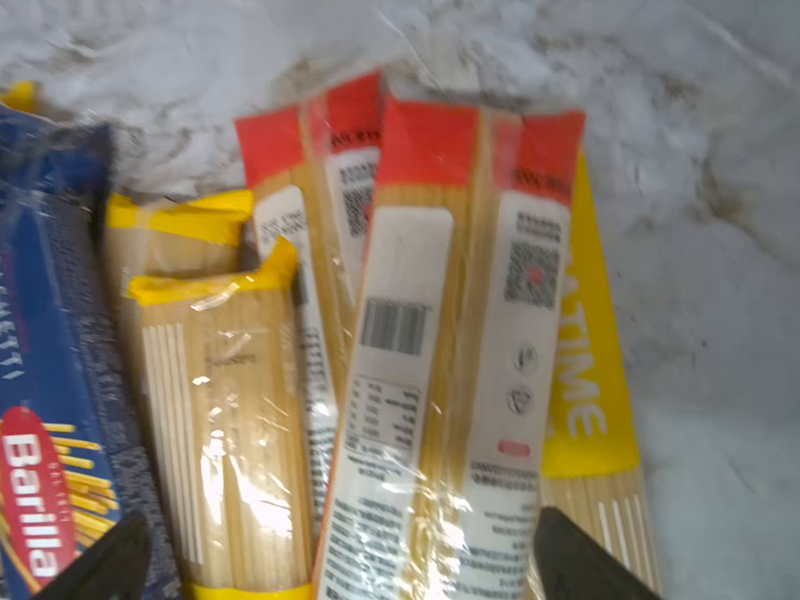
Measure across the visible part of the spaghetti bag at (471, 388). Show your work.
Physical span ≈ 7.9 cm
Endpoints: (350, 370), (547, 400)
Span in pixels = sqrt((547 - 350)^2 + (400 - 370)^2) = 199 px
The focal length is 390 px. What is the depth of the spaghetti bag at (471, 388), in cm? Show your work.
Depth = focal length * physical span / span in pixels = 390 * 7.9 / 199 = 15.5 cm
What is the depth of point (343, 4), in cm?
23.5
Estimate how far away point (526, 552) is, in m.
0.152
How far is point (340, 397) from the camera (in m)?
0.186
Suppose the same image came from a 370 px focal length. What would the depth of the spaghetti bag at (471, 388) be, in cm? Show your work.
Depth = focal length * physical span / span in pixels = 370 * 7.9 / 199 = 14.7 cm
